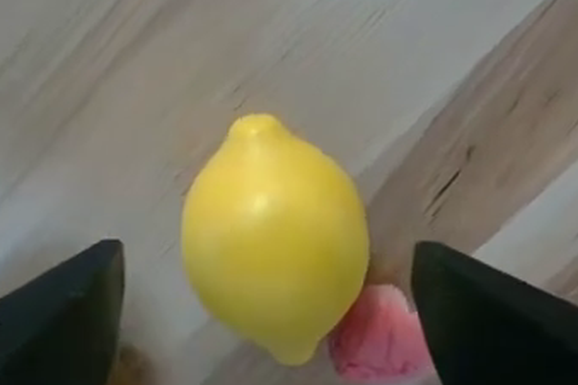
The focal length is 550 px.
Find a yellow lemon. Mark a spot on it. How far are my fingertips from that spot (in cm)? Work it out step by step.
Where the fingertips would meet: pixel (282, 270), depth ≈ 11.0 cm
Yellow lemon: pixel (277, 237), depth ≈ 11.6 cm
Forward = object depth - fingertip depth = 11.6 - 11.0 = 0.6 cm
Right of the fingertips ≈ -0.1 cm
Down from the fingertips ≈ -0.6 cm
Total distance = √(forward² + right² + down²) = √(0.6² + (-0.1)² + (-0.6)²) = 0.9 cm
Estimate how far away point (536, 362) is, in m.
0.071
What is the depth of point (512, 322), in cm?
7.6
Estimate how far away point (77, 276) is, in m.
0.085
